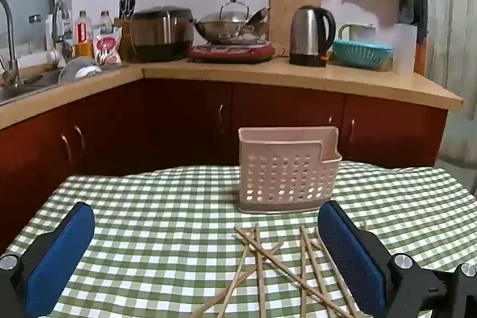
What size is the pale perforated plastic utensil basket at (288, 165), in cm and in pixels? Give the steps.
Physical size ≈ 15.6 cm
Opposite edges: (289, 127), (290, 212)
Apparent size = √((290 − 289)² + (212 − 127)²) = 85 px
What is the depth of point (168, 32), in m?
1.067
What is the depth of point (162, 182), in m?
0.583
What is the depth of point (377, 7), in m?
1.010
